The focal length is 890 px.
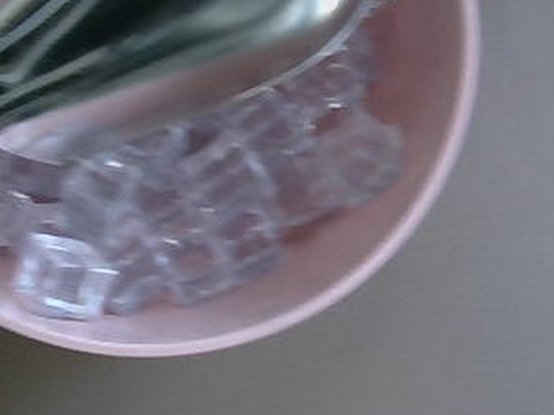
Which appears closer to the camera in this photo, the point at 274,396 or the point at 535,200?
the point at 274,396

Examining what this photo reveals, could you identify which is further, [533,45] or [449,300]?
[533,45]

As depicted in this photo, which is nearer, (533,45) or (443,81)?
(443,81)

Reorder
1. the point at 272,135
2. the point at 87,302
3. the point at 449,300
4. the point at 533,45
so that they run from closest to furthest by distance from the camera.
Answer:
the point at 87,302, the point at 272,135, the point at 449,300, the point at 533,45

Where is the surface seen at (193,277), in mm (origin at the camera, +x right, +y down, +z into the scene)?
(-30, 26, 322)

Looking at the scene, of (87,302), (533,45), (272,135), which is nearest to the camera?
(87,302)

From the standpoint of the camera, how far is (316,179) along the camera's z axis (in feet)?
1.104

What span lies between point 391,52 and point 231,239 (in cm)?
9.3

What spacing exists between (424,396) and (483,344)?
33 mm

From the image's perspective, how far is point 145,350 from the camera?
0.269 m

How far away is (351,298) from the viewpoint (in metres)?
0.366

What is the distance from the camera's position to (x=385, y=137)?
1.100 feet

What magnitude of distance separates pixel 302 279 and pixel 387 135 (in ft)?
0.214

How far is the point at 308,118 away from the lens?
341 mm

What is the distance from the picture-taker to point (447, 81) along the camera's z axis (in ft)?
1.064

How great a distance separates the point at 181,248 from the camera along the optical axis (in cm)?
32.6

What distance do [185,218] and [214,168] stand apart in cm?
2.2

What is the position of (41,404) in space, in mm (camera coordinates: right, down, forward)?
(-91, 76, 336)

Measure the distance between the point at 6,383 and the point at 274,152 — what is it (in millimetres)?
136

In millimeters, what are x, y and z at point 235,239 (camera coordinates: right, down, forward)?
(-15, 12, 330)

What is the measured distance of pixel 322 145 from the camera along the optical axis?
34.0cm

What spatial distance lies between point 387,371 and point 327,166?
0.090 metres

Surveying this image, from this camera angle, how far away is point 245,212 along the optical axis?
0.333 m
